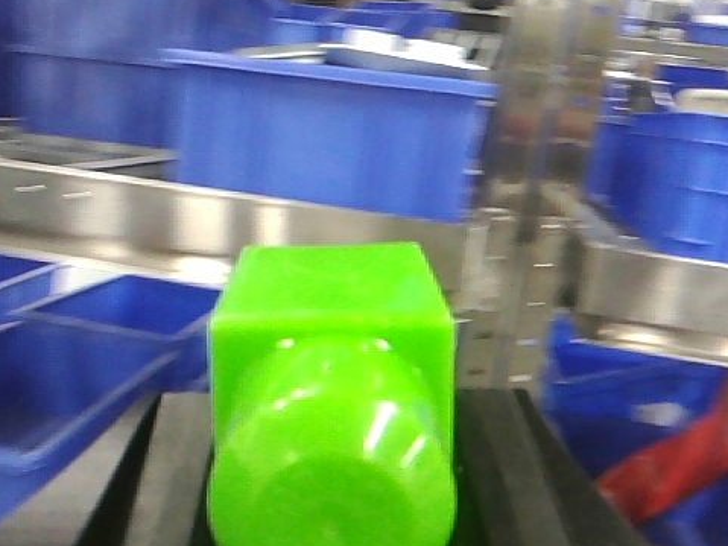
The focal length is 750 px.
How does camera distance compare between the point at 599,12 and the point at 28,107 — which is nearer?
the point at 599,12

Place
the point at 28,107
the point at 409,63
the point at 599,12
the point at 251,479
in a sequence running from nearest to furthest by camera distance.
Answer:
the point at 251,479, the point at 599,12, the point at 409,63, the point at 28,107

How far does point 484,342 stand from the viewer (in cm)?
90.2

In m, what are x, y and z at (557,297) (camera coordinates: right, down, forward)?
(0.221, 0.027, 0.880)

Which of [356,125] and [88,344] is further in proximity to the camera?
[88,344]

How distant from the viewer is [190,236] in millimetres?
814

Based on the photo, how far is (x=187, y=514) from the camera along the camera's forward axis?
9.1 cm

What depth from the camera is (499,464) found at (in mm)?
96

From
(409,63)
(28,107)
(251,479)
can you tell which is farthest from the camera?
(28,107)

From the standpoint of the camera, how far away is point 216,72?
855 millimetres

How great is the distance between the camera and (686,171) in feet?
2.754

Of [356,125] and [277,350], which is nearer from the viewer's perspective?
[277,350]

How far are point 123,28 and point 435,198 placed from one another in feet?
1.531

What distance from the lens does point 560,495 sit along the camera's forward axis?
91 mm

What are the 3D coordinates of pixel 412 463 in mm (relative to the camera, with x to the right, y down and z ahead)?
(5, 21, 86)

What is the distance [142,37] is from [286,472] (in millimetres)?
912

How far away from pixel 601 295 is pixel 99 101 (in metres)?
0.730

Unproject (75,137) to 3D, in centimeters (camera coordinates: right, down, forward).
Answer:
(-43.9, -20.6, 111.1)

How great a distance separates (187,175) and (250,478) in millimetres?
841

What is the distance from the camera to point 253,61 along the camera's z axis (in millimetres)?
821

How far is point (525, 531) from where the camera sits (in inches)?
3.34

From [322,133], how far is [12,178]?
369 millimetres

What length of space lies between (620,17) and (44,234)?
687mm
